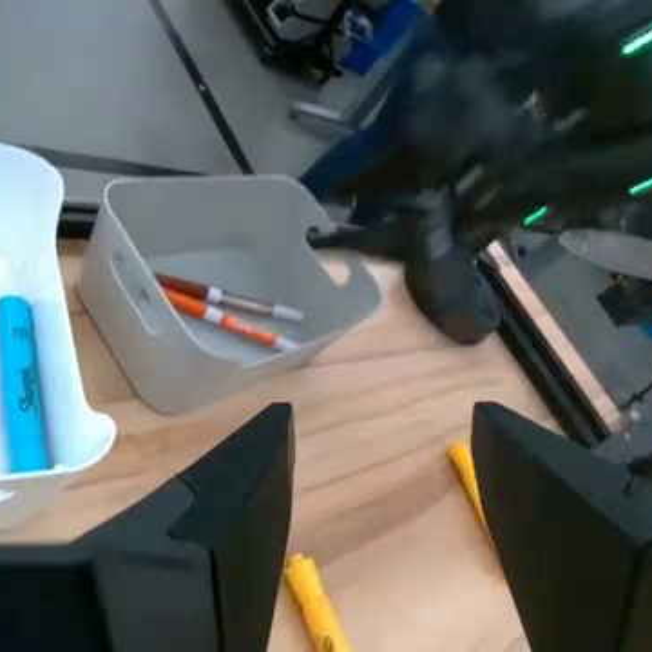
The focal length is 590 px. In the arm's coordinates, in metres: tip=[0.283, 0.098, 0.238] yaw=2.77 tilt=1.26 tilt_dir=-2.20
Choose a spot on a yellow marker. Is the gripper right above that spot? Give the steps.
Yellow marker: at (303, 580)
Going straight down, the gripper lands: below the picture
Gap right in the picture ~ 0.137 m
Gap up in the picture ~ 0.090 m
Picture right, in the arm's axes = (cos(yaw), sin(yaw)) = (cos(2.77), sin(2.77)) = (-0.932, 0.363)
Picture up, in the arm's axes = (-sin(yaw), cos(yaw)) = (-0.363, -0.932)
Move = gap right * picture right + gap up * picture up = 0.137 * (-0.932, 0.363) + 0.090 * (-0.363, -0.932) = (-0.160, -0.034) m
Goal = tip + move = (0.283, 0.098) + (-0.160, -0.034) = (0.123, 0.064) m
Distance to move = sqrt((-0.160)**2 + (-0.034)**2) = 0.164 m
Lined up (within 0.02 m)? 0.164 >= 0.02, so no
